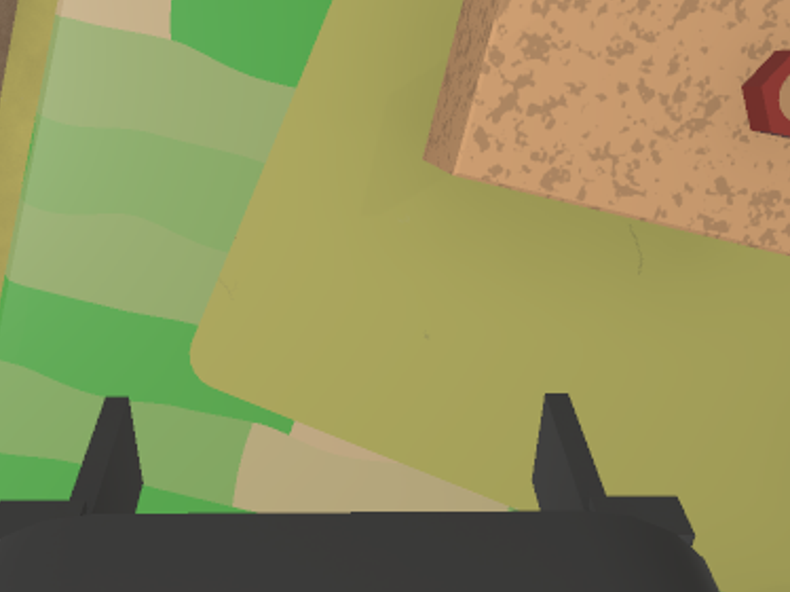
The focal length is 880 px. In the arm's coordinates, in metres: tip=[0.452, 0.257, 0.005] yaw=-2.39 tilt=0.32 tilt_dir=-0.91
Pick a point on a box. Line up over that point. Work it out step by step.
Box: pixel (666, 79)
Where the gripper would land: (329, 353)
Offset right in the image: about 0.068 m
Offset up in the image: about 0.072 m
Image right, in the arm's axes = (cos(yaw), sin(yaw)) = (cos(-2.39), sin(-2.39)) = (-0.731, -0.683)
Image up, in the arm's axes = (-sin(yaw), cos(yaw)) = (0.683, -0.731)
Move = offset right * image right + offset up * image up = 0.068 * (-0.731, -0.683) + 0.072 * (0.683, -0.731) = (-0.001, -0.099) m
Target = tip + move = (0.452, 0.257) + (-0.001, -0.099) = (0.451, 0.158) m
Distance to move = sqrt((-0.001)^2 + (-0.099)^2) = 0.099 m
Lined up before the move (within 0.02 m)? 0.099 >= 0.02, so no
